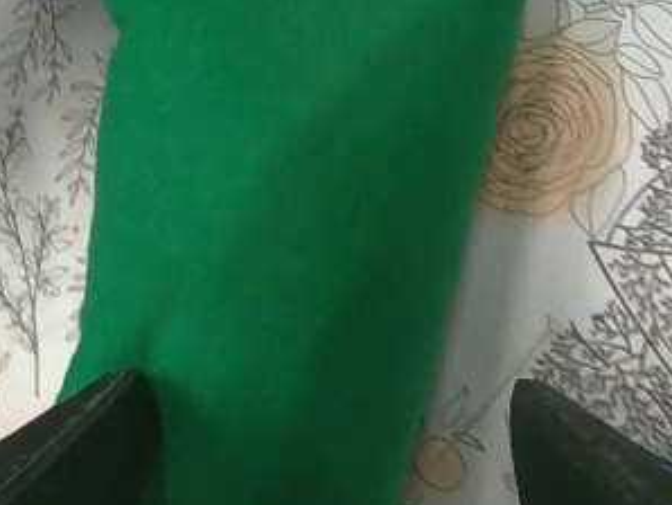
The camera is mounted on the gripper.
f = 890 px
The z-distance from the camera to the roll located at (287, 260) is 151 mm.
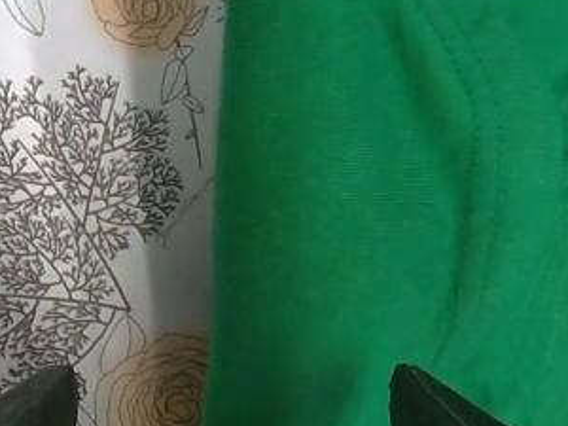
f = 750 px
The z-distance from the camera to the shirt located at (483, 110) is 191 mm.
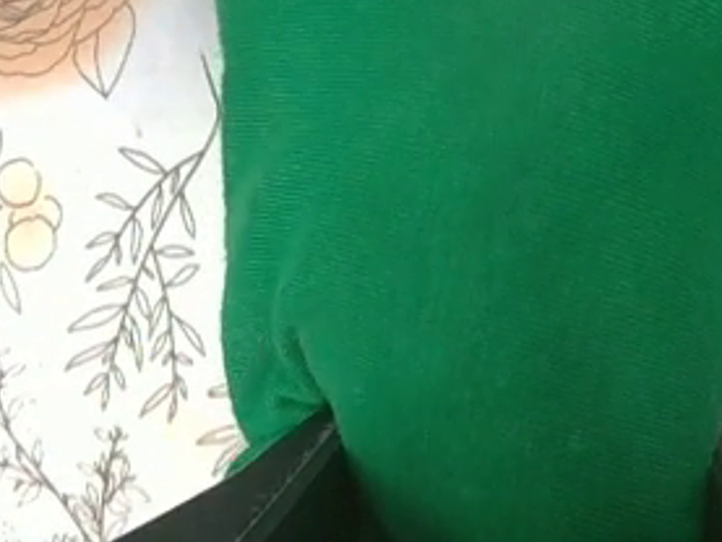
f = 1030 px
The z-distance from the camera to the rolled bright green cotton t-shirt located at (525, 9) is 112 mm.
